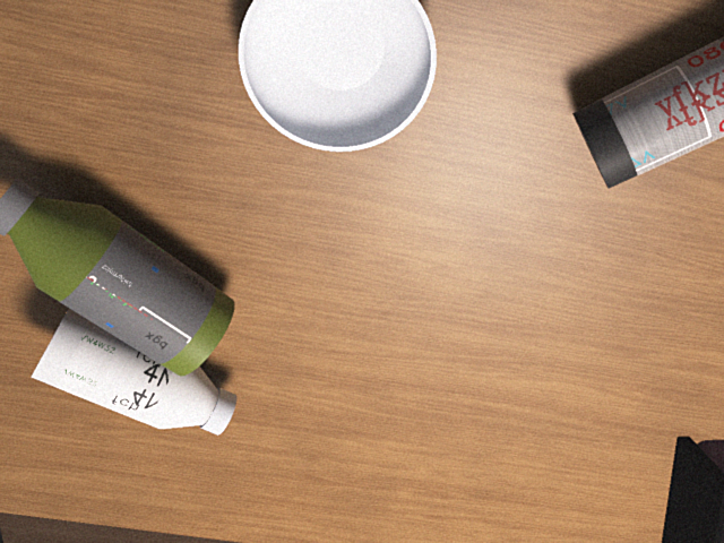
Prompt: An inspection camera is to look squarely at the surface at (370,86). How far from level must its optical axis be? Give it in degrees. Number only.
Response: 67

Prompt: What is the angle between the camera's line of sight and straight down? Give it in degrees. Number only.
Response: 38

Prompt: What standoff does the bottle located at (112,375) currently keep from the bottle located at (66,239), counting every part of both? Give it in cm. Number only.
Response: 1

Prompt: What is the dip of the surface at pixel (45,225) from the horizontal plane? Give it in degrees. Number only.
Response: 55

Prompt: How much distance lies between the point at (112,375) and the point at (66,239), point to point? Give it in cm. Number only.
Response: 10

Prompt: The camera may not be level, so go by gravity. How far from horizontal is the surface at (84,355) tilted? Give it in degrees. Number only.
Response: 48

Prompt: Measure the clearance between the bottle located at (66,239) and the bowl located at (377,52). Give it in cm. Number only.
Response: 11

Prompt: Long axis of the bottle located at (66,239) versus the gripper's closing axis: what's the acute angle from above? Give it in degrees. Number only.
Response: 46

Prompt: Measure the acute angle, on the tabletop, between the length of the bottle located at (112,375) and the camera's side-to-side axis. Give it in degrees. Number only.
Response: 34

